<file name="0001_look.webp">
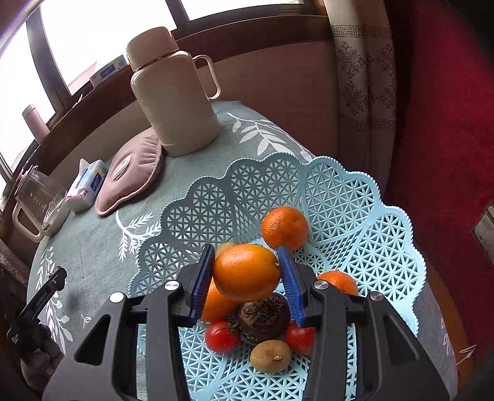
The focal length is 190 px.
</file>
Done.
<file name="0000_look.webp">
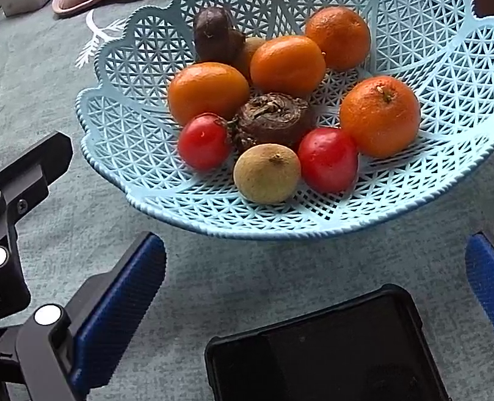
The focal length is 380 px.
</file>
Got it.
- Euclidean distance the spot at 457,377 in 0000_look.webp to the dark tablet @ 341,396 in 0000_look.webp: 4.3 cm
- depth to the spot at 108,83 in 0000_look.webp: 18.8 cm
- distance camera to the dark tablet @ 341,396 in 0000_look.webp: 10.9 cm
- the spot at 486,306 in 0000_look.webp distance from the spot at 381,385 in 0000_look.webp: 4.2 cm
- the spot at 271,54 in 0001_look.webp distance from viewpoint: 48.8 cm
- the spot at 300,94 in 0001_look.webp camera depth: 61.8 cm
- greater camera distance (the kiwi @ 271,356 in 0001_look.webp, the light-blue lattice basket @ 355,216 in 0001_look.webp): The light-blue lattice basket
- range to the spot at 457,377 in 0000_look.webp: 10.9 cm
